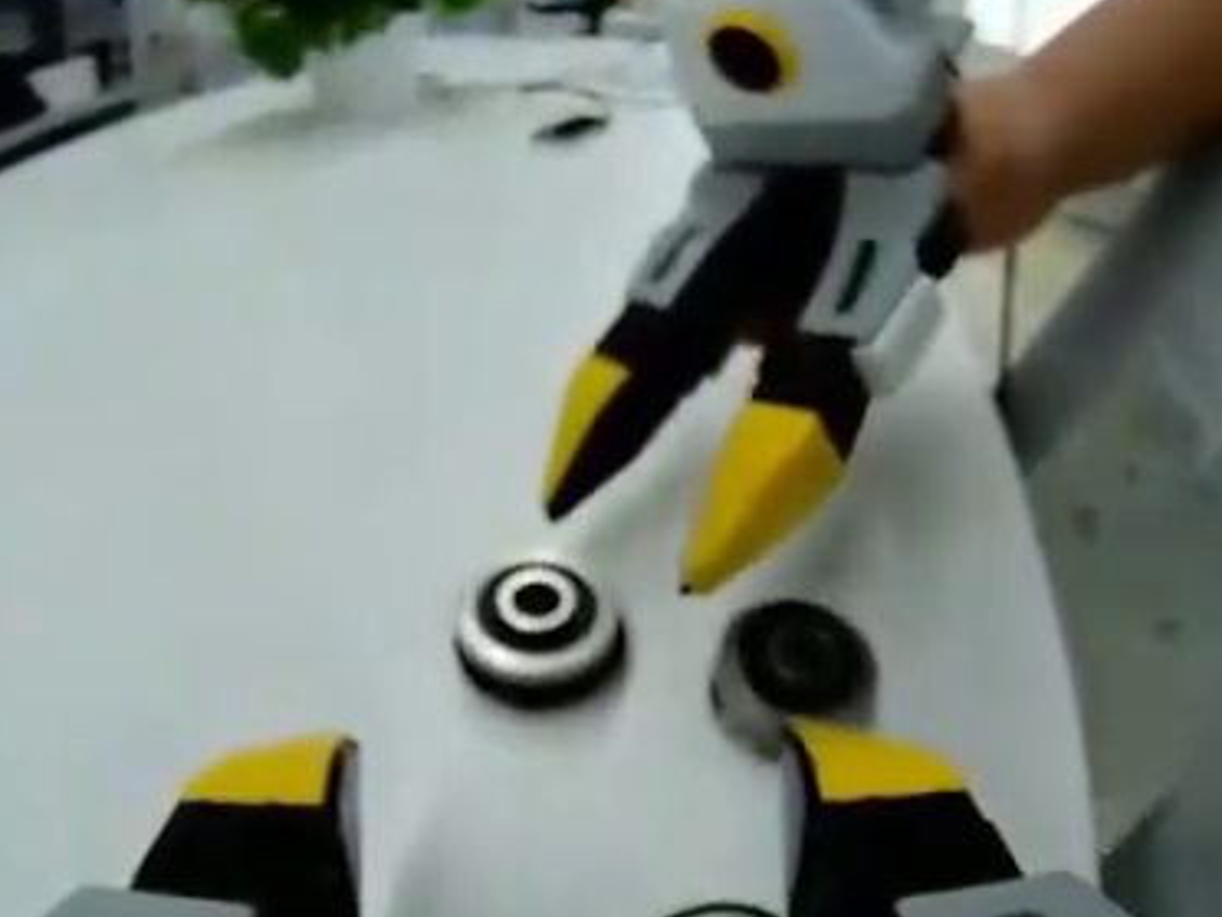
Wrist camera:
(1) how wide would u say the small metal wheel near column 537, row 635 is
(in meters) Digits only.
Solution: 0.039
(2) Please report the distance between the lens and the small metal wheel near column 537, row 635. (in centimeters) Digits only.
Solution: 16.2
